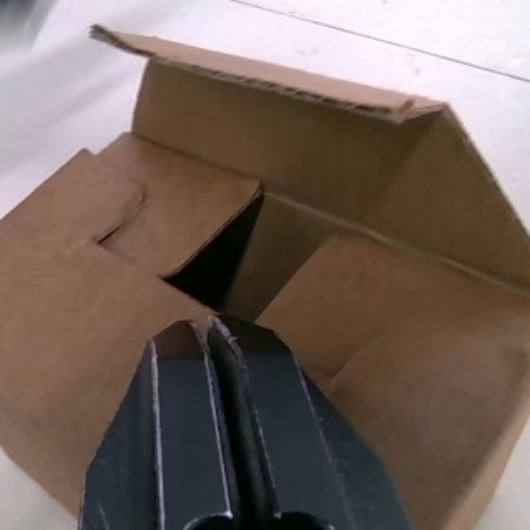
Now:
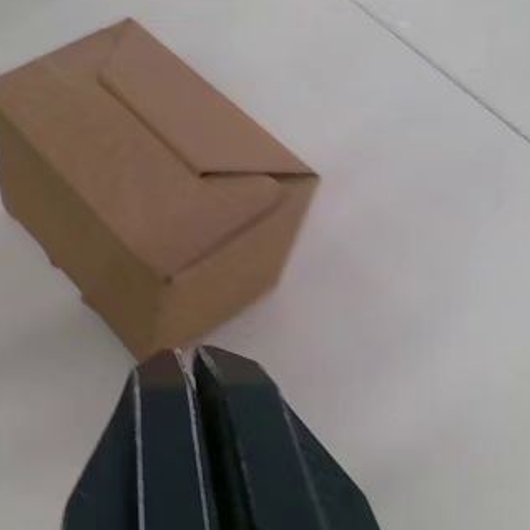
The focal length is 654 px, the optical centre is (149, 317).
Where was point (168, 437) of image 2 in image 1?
on the gripper
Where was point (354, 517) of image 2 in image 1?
on the gripper
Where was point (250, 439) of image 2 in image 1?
on the gripper
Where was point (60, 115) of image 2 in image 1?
out of view
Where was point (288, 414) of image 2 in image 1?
on the gripper
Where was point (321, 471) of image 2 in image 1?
on the gripper
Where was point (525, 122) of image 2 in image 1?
out of view
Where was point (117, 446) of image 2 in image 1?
on the gripper
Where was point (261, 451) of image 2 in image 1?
on the gripper
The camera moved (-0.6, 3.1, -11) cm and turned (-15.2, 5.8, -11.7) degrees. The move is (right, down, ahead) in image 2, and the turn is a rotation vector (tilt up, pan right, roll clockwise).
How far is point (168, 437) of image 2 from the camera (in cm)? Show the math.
Same point in image 1: it moves with the camera, so can't triangulate
Depth by eye: about 7.0 cm
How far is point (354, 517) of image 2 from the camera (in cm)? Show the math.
Same point in image 1: it moves with the camera, so can't triangulate
Depth by eye: about 6.3 cm
